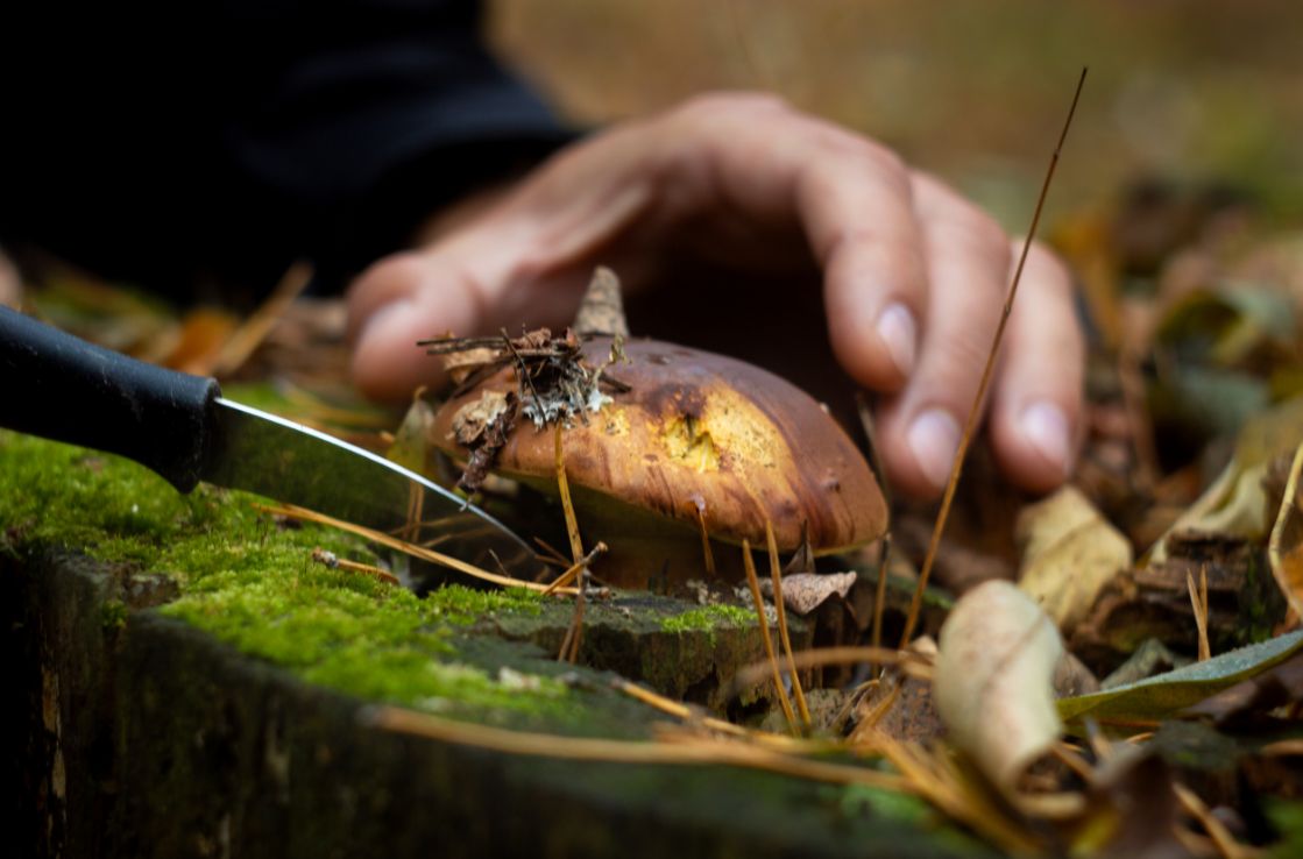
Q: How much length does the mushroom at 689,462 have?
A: 7.5 centimeters
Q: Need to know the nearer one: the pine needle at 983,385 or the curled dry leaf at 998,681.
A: the curled dry leaf
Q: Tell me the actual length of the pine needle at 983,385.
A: 10.3 centimeters
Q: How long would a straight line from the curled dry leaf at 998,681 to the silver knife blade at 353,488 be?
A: 12.0 centimeters
